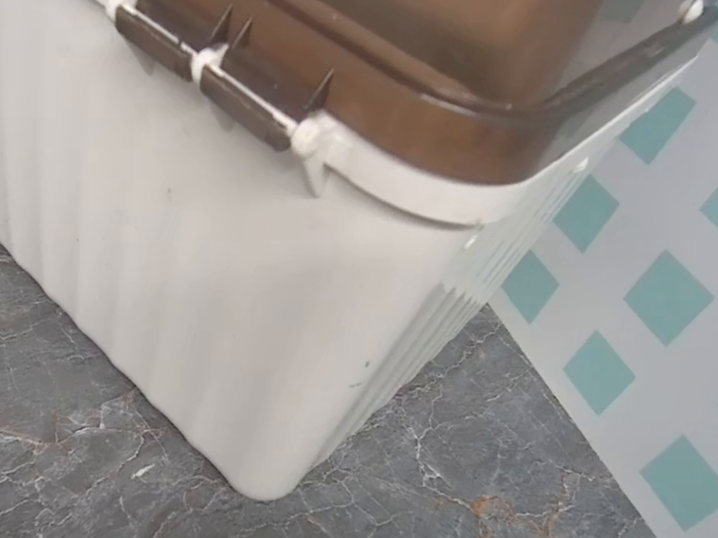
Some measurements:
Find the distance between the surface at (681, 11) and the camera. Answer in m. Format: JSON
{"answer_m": 0.212}
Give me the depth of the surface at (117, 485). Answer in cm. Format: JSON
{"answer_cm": 19.6}
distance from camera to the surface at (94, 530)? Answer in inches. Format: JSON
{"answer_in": 7.2}
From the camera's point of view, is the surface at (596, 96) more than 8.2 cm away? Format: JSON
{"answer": true}
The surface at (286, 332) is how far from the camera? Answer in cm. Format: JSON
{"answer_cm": 16.0}
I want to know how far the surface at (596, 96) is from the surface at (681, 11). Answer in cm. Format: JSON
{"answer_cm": 7.7}
